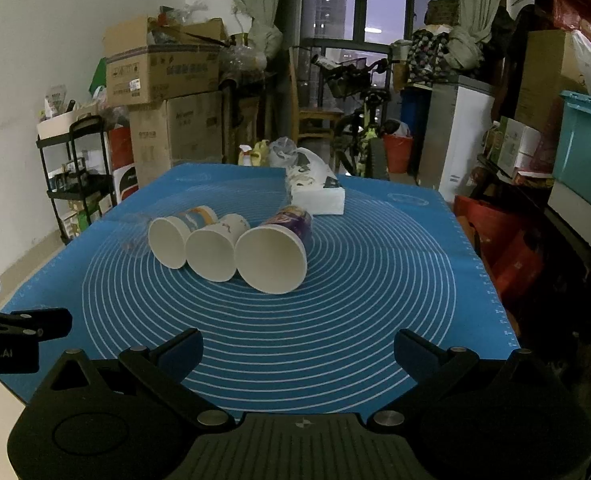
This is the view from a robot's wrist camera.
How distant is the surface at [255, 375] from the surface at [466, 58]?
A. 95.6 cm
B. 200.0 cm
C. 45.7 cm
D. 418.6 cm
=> B
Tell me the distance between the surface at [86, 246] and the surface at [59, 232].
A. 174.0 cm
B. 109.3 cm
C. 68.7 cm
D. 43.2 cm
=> B
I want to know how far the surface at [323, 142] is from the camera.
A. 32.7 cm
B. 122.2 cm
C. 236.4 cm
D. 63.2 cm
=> C
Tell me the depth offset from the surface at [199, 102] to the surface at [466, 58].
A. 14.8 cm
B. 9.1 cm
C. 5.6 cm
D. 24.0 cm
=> D
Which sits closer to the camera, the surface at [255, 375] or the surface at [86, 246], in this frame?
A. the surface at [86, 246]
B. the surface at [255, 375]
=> B
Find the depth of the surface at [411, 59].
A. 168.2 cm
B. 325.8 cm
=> A
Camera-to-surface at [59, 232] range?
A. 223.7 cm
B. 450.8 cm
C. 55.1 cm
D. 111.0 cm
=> D
